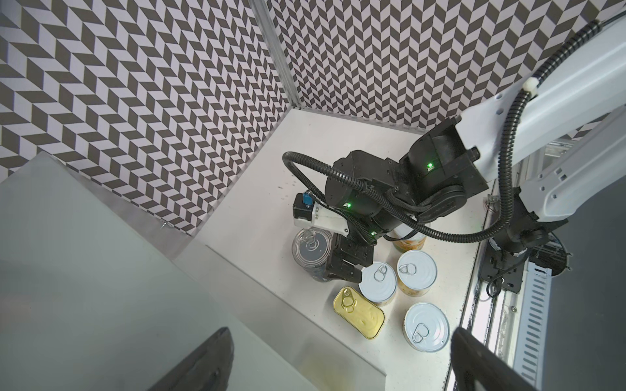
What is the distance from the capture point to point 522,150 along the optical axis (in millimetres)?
208

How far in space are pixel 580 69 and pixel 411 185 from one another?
152 millimetres

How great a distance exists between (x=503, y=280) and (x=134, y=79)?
0.85 meters

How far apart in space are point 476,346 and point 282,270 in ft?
1.67

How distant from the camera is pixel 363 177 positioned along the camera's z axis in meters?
0.23

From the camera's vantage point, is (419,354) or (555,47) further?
(555,47)

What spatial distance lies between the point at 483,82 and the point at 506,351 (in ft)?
1.88

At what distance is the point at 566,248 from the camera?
447mm

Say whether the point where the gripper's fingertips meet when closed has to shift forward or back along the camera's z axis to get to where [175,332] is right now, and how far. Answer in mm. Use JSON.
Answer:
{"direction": "forward", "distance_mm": 64}

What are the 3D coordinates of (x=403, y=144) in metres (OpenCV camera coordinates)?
(0.198, -0.196, 0.657)

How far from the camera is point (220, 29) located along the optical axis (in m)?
0.57

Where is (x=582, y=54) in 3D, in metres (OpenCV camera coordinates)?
(0.191, -0.119, 0.171)

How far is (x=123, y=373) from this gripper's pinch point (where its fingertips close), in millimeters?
169

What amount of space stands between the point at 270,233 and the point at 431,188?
0.47 metres

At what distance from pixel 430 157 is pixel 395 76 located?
526 mm

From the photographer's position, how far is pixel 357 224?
311mm

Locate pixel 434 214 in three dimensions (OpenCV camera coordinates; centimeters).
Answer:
(11.0, 0.0, 25.1)

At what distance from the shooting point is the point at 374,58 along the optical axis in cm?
63.1

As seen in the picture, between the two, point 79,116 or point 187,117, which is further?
point 187,117

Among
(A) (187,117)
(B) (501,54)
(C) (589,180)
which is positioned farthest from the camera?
(A) (187,117)

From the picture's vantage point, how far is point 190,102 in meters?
0.56

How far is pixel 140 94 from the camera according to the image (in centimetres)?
47.6

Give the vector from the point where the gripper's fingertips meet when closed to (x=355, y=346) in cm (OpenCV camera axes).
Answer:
(3.6, 19.9, 34.8)

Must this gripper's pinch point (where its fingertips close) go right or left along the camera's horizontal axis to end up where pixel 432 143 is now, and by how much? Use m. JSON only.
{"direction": "right", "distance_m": 0.103}

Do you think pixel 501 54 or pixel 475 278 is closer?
pixel 475 278

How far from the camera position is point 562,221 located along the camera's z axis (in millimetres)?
318

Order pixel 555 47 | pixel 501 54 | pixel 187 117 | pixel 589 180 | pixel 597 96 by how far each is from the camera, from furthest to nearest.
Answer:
pixel 187 117 → pixel 501 54 → pixel 555 47 → pixel 589 180 → pixel 597 96
